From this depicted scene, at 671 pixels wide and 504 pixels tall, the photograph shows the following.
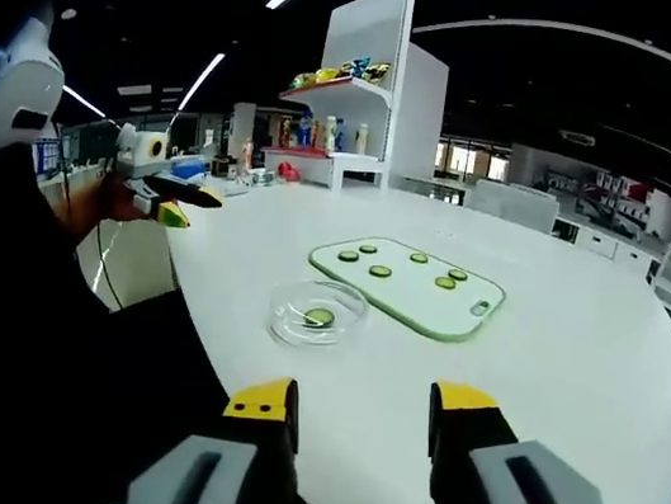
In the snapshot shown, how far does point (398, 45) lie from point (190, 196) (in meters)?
1.41

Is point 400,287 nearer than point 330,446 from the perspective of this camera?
No

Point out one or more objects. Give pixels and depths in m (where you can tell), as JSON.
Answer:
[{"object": "green-rimmed cutting board", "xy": [454, 311], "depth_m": 0.305}, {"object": "round white table", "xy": [581, 356], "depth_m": 0.207}, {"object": "clear petri dish", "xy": [316, 314]}]

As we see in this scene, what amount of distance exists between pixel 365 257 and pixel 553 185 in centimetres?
612.0

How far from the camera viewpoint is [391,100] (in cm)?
123.2

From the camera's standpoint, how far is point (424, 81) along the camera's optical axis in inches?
114.84

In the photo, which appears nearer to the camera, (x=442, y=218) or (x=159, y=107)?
(x=442, y=218)

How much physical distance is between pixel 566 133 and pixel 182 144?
8968 mm

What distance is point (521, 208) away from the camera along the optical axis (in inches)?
39.63

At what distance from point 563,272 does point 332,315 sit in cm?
57.7

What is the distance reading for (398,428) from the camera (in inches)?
6.30

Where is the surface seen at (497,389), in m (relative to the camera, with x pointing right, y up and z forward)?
(0.145, -0.126, 0.188)

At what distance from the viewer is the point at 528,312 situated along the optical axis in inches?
12.09

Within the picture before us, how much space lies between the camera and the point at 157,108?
497.1 cm

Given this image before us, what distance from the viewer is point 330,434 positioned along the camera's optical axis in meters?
0.15

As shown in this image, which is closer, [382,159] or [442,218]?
[442,218]

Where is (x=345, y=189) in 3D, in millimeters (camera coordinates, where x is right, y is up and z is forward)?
(44, 289, 1222)

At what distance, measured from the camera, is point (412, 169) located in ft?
10.48
